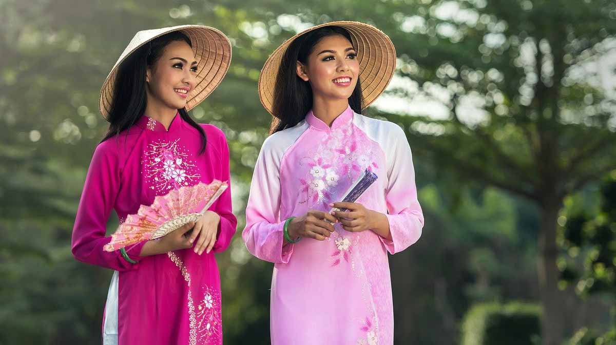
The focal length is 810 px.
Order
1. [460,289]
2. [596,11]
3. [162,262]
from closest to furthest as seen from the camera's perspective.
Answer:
[162,262], [596,11], [460,289]

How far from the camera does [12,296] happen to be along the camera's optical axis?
11.1m

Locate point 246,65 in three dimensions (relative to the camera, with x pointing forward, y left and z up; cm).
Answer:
(977, 75, 130)

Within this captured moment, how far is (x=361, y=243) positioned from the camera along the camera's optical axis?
9.48 ft

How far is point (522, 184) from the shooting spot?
1100cm

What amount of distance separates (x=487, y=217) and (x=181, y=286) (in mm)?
23449

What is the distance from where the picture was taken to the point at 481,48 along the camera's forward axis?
1024 cm

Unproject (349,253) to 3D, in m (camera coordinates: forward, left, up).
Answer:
(2.88, -0.15, -0.29)

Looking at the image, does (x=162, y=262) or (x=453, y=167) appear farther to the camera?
(x=453, y=167)

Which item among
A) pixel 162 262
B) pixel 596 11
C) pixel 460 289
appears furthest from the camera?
pixel 460 289

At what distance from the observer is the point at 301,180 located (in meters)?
3.00

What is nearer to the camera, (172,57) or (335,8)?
(172,57)

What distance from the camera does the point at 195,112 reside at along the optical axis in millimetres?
10219

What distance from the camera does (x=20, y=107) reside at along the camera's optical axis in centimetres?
1021

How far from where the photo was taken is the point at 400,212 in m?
2.99

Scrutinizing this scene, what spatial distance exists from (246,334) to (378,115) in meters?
5.14

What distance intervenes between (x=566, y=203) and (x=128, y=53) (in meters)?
7.74

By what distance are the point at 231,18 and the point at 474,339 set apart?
6.11m

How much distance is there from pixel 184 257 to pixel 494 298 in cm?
1511

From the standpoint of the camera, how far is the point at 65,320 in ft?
41.6

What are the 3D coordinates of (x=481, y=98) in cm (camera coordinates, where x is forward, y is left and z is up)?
(1030, -221, 95)

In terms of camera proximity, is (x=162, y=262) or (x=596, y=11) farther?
(x=596, y=11)

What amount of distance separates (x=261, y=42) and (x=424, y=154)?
2572 millimetres
